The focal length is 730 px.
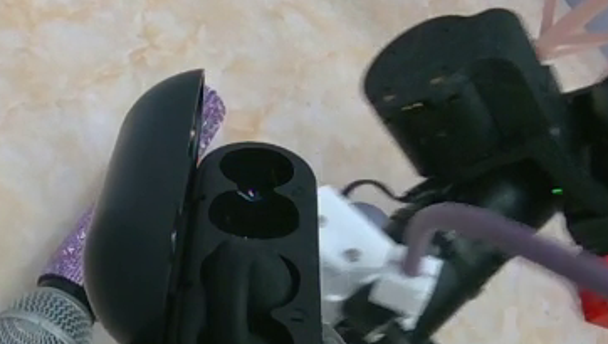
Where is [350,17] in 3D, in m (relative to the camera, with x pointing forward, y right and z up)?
(0.677, 0.040, 0.137)

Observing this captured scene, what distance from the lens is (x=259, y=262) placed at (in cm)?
11.6

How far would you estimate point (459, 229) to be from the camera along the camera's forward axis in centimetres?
31.0

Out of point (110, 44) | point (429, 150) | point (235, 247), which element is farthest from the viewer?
point (110, 44)

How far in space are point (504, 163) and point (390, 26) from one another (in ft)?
1.31

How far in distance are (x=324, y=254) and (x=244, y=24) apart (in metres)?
0.36

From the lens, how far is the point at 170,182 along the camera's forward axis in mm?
113

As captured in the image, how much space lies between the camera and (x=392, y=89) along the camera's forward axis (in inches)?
12.68

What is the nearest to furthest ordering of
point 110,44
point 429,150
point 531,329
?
point 429,150
point 110,44
point 531,329

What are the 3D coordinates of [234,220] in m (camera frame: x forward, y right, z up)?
(0.131, -0.013, -0.009)

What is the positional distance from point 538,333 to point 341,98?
249 mm

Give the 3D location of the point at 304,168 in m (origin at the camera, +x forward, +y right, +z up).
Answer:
(0.143, 0.000, 0.000)

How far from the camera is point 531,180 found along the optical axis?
1.103 feet

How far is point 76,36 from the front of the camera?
50.4 centimetres

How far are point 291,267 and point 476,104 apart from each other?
8.26 inches

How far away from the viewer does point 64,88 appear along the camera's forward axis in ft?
1.56

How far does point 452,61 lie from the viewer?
31.1 cm

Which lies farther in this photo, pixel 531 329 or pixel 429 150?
pixel 531 329

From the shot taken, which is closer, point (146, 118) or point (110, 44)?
point (146, 118)

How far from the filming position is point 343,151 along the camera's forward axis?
1.912 feet

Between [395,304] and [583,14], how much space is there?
527 millimetres

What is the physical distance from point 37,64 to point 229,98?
0.14m
